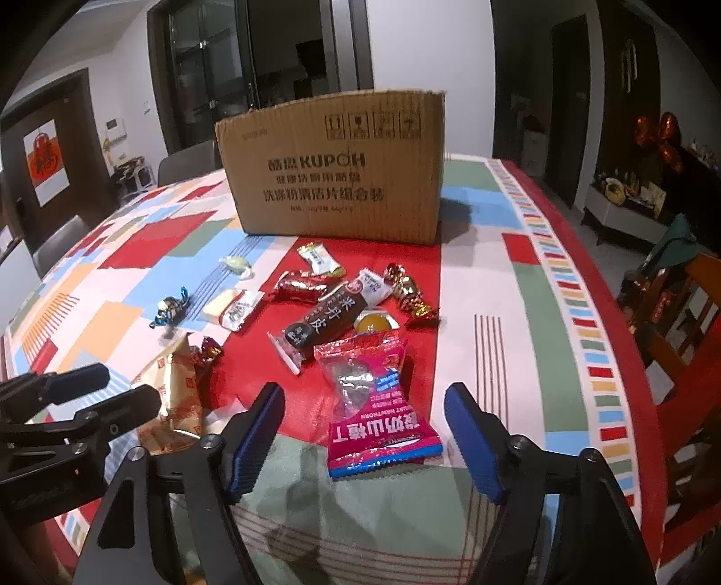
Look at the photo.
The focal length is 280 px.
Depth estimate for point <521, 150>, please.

260.2 centimetres

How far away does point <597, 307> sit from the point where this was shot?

18.6 centimetres

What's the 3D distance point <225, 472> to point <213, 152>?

103.5 centimetres

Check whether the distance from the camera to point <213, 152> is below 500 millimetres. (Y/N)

N

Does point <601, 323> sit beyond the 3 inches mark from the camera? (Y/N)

Y

